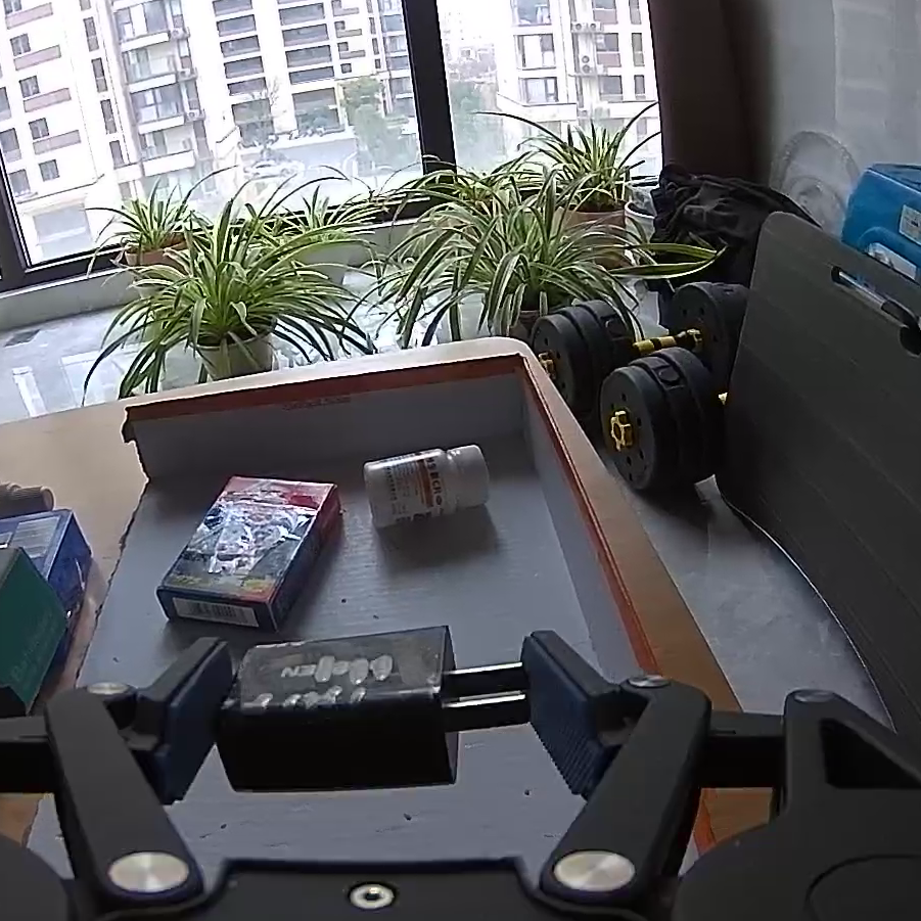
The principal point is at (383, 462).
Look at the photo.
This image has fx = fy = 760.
Input: How is the white pill bottle positioned relative to the camera? Give its x, y, z in cm, where the axes are x right, y down, z forward.
Output: 2.5, 0.5, 36.2
